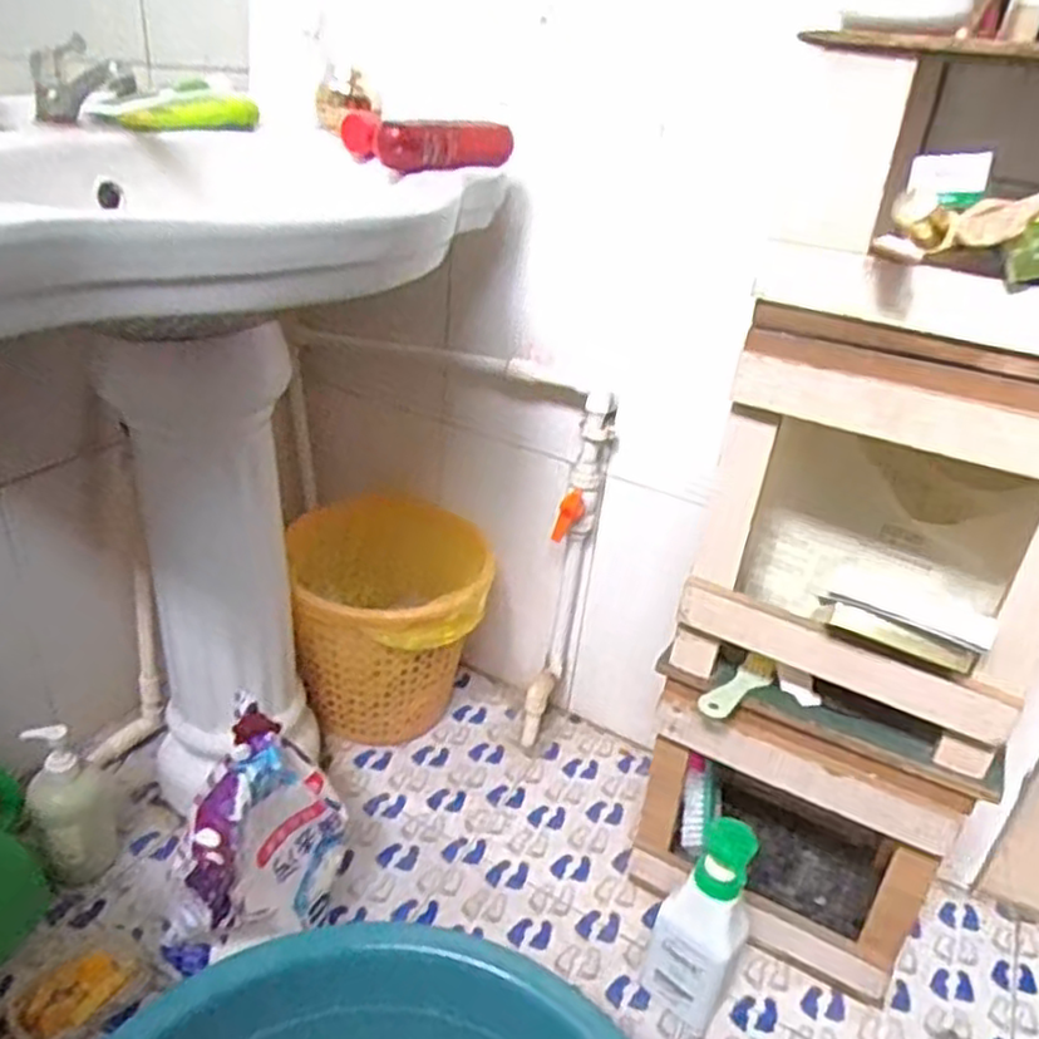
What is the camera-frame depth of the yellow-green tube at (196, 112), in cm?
78.8
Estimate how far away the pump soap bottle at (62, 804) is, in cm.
88.3
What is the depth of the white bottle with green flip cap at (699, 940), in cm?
81.6
